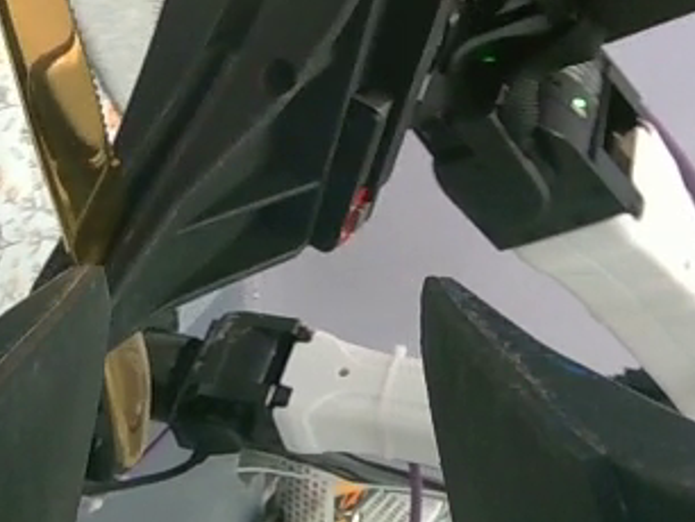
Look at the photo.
For my depth test, please say which of point (662, 162) and point (319, 141) is the farther object. Format: JSON
Answer: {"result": "point (662, 162)"}
In terms of distance to the camera, which is greater: point (625, 307) or point (201, 312)? Format: JSON
Answer: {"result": "point (201, 312)"}
Checking: how far is point (637, 439) from my camera right now, in centimetres? Format: JSON
Answer: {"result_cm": 8.3}
Where along the depth axis is point (534, 121), counting from the camera, in centimetres? Format: JSON
Answer: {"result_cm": 30.9}
what depth is point (400, 219) at
Report lengths in centimetres. Format: JSON
Answer: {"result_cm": 84.4}
Based on this photo, what's the distance between point (625, 307) and point (400, 219), in centimetres? Format: JSON
Answer: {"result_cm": 47.3}
